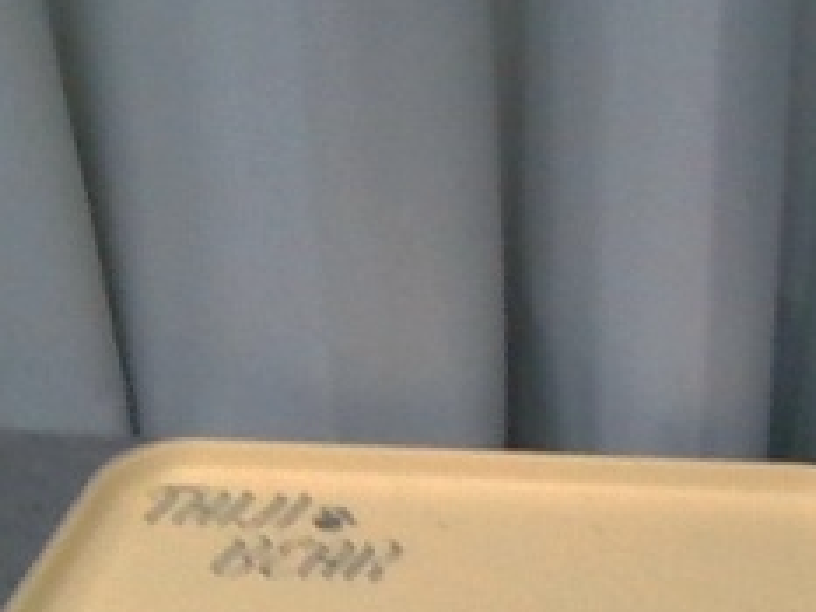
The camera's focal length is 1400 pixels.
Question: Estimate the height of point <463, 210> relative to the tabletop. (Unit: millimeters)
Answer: 112

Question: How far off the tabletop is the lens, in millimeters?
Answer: 313

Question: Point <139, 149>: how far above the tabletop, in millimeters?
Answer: 132

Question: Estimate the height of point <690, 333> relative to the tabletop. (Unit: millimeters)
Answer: 64

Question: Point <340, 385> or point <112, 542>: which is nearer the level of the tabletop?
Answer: point <112, 542>

